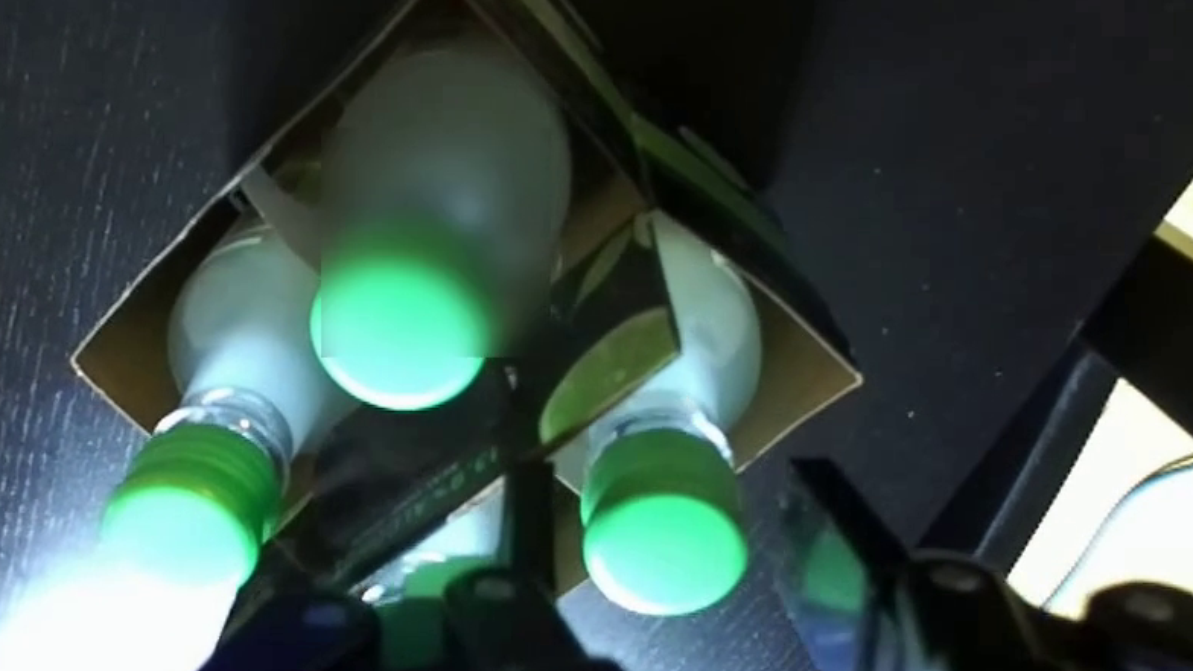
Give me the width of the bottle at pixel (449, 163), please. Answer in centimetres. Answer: The span of the bottle at pixel (449, 163) from edge to edge is 4.0 cm.
